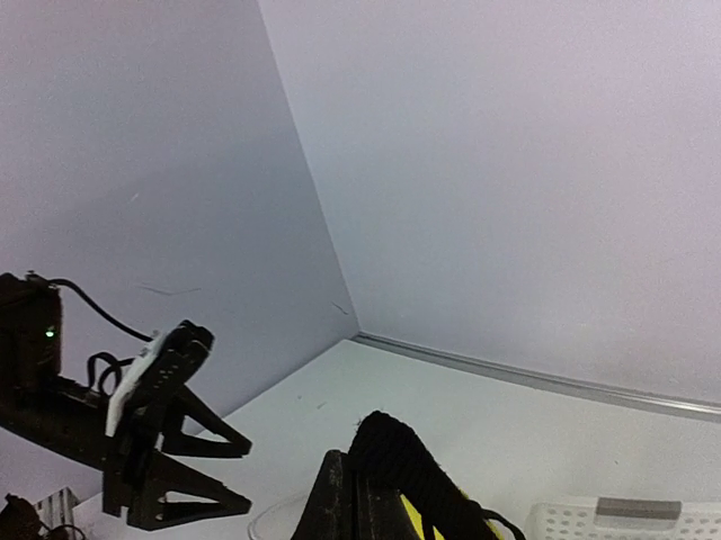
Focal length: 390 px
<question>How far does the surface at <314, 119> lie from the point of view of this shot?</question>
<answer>roughly 75.5 centimeters</answer>
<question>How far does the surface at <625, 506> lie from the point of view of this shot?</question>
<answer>roughly 22.8 centimeters</answer>
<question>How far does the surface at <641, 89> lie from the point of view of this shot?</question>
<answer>roughly 31.7 centimeters</answer>
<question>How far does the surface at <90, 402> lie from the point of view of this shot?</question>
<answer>roughly 21.6 centimeters</answer>
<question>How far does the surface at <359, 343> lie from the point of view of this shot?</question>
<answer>roughly 88.4 centimeters</answer>
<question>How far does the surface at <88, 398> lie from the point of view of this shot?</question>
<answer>roughly 21.9 centimeters</answer>
